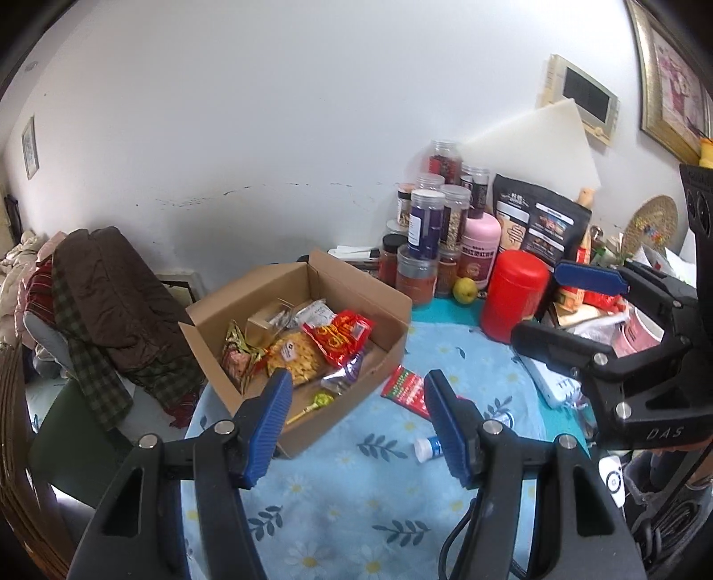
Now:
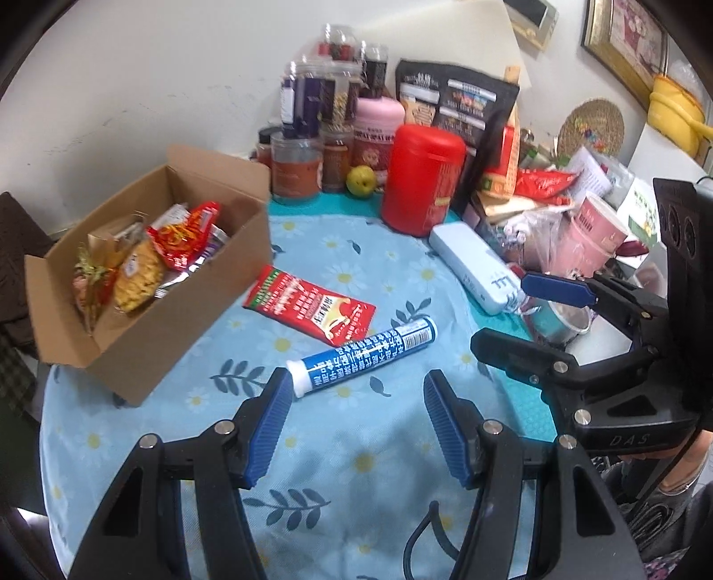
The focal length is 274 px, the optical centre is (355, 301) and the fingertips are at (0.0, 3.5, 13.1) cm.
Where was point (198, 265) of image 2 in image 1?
[352, 364]
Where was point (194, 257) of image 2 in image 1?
[349, 358]
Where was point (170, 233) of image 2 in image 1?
[327, 335]
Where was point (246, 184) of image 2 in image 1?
[391, 306]
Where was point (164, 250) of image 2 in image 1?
[326, 349]
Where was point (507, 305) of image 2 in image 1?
[565, 401]
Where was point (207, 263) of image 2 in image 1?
[370, 371]
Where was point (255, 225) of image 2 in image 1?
[400, 343]
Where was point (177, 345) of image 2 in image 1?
[334, 421]
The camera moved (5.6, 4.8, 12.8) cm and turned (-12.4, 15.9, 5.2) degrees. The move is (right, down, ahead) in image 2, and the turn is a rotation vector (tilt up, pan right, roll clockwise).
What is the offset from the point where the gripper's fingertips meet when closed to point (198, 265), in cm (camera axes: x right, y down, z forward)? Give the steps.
In image 1: (352, 364)
Lens distortion: too large to triangulate
Estimated depth ≈ 24.7 cm
Right of the camera ≈ -16.2 cm
Down from the camera ≈ -3.8 cm
Offset = (right, down, depth) - fingertips = (-16.2, -3.8, 24.7) - (0.0, 3.5, 13.1) = (-16.2, -7.3, 11.6) cm
Between the fingers? no
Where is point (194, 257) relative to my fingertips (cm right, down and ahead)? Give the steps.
In image 1: (349, 358)
Lens distortion: too large to triangulate
Estimated depth ≈ 24.6 cm
Right of the camera ≈ -16.7 cm
Down from the camera ≈ -4.6 cm
Offset = (right, down, depth) - fingertips = (-16.7, -4.6, 24.6) - (0.0, 3.5, 13.1) = (-16.7, -8.1, 11.5) cm
Between the fingers? no
